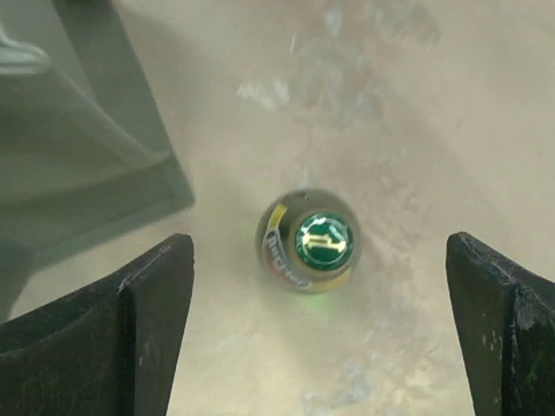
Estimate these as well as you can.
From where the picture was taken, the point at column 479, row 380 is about 12 centimeters away.
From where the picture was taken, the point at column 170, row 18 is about 42 centimeters away.
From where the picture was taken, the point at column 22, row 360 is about 7 centimeters away.
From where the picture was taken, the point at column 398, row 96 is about 42 centimeters away.
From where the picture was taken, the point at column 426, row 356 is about 40 centimeters away.
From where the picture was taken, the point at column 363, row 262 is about 41 centimeters away.
